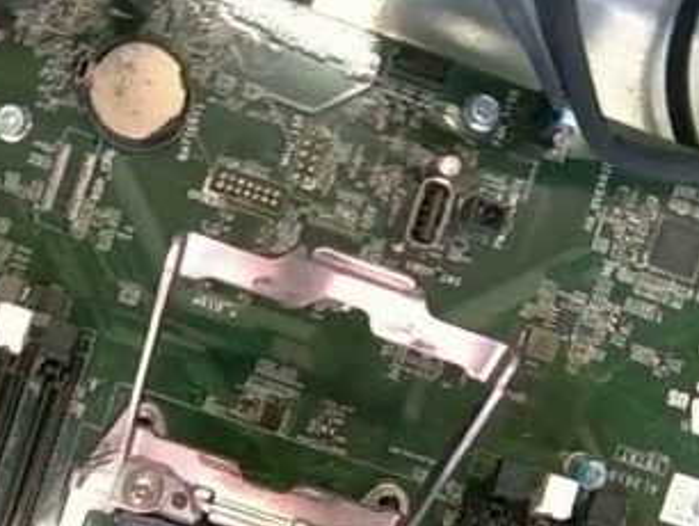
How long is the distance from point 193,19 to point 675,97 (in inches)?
4.30

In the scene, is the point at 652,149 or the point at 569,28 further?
the point at 652,149

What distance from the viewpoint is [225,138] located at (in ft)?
0.647

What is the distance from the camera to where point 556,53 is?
6.57 inches

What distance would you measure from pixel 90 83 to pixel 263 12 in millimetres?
40

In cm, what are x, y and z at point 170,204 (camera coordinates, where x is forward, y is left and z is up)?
(19.5, 3.9, 1.2)

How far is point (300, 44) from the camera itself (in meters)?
0.201

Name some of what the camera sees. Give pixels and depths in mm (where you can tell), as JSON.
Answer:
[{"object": "cpu cover", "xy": [343, 296]}, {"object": "green board", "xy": [663, 392], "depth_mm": 205}]

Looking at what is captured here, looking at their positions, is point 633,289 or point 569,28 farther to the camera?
point 633,289

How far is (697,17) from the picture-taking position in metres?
0.214

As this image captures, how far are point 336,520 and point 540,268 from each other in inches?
2.80

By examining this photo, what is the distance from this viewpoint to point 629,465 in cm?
20.3

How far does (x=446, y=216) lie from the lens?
18.7 centimetres

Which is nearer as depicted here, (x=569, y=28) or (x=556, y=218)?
(x=569, y=28)

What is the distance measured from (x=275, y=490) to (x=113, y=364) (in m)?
0.044

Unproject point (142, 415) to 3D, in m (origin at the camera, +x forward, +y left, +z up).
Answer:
(0.190, 0.044, -0.033)

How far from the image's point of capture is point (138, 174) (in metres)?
0.194

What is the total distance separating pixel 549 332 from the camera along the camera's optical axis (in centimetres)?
20.1
